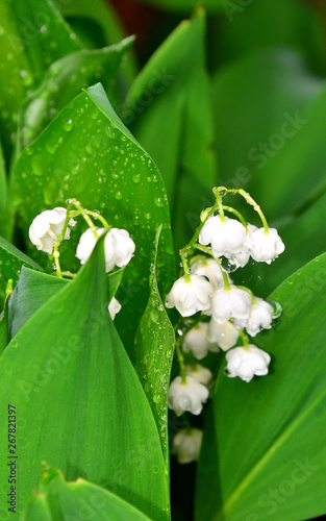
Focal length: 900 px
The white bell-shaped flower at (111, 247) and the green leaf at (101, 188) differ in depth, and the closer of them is the white bell-shaped flower.
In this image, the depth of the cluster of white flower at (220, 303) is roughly 17.8 centimetres.
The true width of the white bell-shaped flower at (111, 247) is 1.0 centimetres.
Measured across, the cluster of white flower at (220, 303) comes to 2.2 centimetres.
